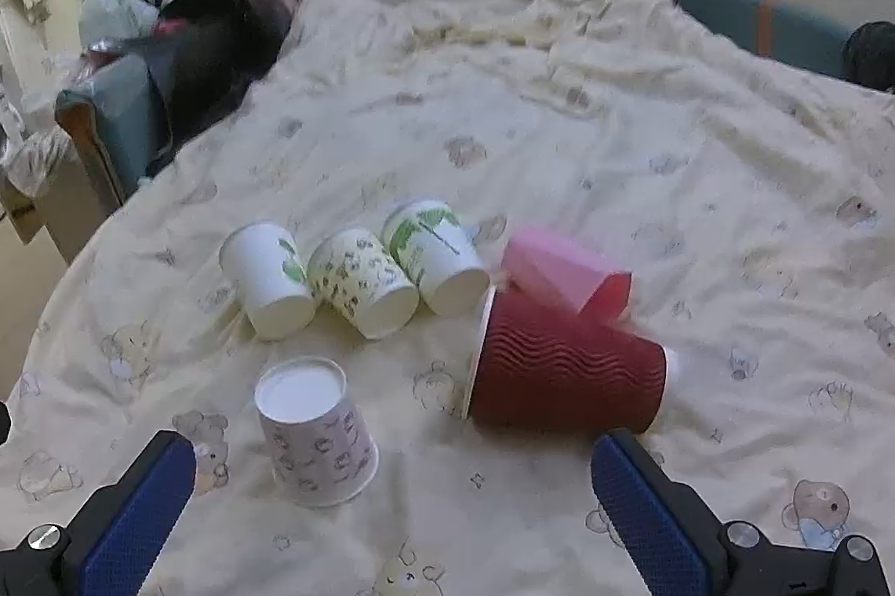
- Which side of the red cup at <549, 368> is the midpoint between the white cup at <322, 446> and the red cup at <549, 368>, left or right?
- left
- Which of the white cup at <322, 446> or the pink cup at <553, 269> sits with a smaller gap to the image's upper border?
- the pink cup
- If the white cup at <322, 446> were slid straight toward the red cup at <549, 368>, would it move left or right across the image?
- right
